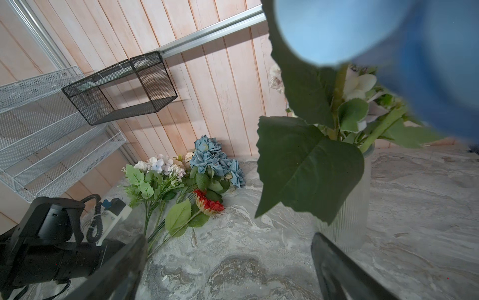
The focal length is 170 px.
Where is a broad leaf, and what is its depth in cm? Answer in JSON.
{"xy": [353, 109], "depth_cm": 14.6}
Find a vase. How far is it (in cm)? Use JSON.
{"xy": [345, 231], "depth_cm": 28.1}
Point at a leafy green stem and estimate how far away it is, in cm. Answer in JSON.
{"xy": [400, 110], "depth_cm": 14.0}
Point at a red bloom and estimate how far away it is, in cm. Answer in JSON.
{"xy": [208, 206], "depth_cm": 40.6}
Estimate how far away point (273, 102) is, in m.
0.504
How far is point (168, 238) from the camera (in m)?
0.431
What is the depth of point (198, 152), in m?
0.503
